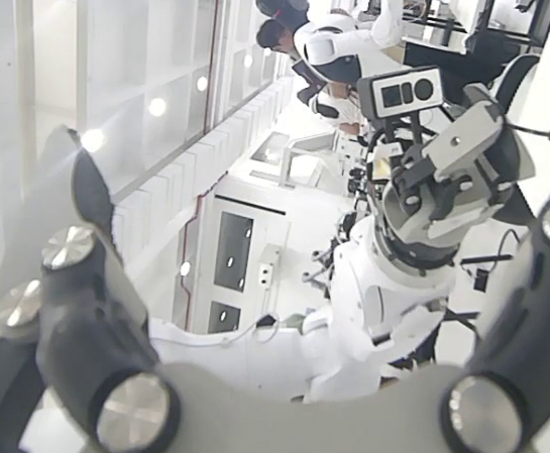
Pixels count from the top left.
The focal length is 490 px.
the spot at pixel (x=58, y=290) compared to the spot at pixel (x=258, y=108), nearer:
spot at pixel (x=58, y=290)
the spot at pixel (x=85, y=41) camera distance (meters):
4.10
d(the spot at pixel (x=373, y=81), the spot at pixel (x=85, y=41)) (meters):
4.47
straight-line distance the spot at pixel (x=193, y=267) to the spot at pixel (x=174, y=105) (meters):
2.20
